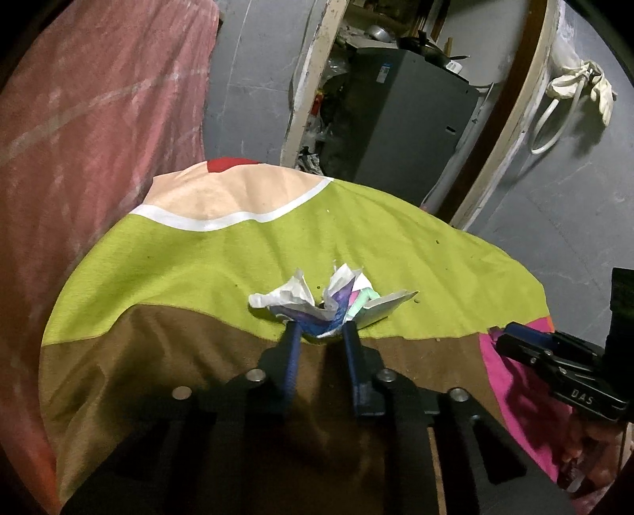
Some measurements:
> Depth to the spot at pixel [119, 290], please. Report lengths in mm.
I'd say 91mm.
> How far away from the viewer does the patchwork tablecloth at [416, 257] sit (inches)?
The camera is 8.2in from the patchwork tablecloth at [416, 257].
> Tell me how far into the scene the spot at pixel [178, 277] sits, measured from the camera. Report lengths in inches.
Depth: 4.5in.
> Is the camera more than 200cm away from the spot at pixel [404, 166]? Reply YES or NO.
NO
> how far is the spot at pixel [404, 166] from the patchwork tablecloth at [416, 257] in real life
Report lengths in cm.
They're about 98.3cm apart.
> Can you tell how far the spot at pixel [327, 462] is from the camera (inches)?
The spot at pixel [327, 462] sits about 3.2in away.
